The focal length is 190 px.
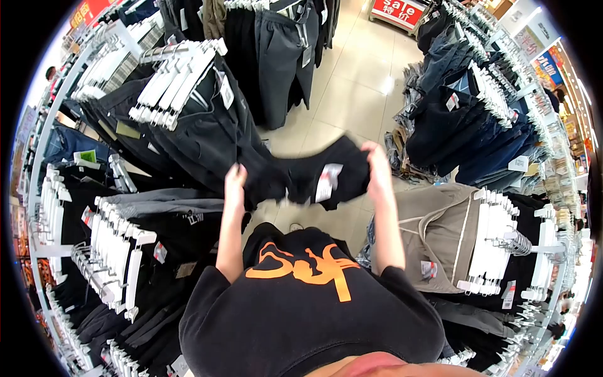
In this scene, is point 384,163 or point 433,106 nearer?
point 384,163

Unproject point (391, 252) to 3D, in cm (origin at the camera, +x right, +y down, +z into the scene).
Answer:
(18.9, 12.5, 38.7)

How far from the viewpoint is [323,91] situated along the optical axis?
1.579m

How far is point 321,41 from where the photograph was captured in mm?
1210

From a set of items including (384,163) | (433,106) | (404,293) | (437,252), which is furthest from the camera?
(433,106)

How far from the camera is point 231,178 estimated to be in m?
0.368

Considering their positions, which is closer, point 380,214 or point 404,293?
point 404,293

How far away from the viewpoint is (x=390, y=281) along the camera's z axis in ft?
1.043

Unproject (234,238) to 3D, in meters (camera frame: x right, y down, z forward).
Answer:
(-0.146, 0.085, 0.365)

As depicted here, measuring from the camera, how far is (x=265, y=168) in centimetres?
35.1

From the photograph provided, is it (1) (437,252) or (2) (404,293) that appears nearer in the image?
(2) (404,293)

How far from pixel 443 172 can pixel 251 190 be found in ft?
3.755

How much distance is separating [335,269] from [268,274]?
115 millimetres

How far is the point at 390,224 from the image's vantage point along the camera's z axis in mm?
378

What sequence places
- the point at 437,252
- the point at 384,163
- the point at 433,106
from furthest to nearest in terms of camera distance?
the point at 433,106 > the point at 437,252 > the point at 384,163

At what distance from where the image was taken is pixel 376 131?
155.7 cm

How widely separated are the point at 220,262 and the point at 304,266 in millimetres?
176

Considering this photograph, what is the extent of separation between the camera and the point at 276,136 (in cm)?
156.0

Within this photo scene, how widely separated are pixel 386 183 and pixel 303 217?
1.134 metres

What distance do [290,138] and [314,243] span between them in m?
1.241

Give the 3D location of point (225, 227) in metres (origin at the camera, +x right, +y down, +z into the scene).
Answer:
(-0.160, 0.061, 0.355)

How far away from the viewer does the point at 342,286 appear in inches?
10.30

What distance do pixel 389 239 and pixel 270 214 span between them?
45.17 inches
